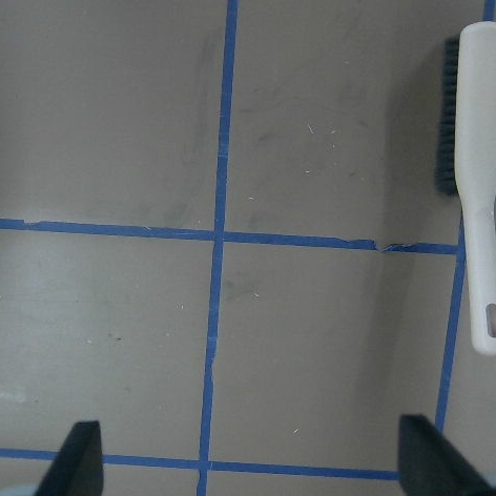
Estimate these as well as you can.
How far do the fingertips need to slide left or right to match up with the brush @ column 475, row 57 in cm? Number only. Count right as positive.
20.4
how about the brush @ column 475, row 57, up or down from the gripper axis in the gripper cam?
up
How far away along the pointing direction is the brush @ column 475, row 57 from the gripper fingertips in cm? Number only.
26.2
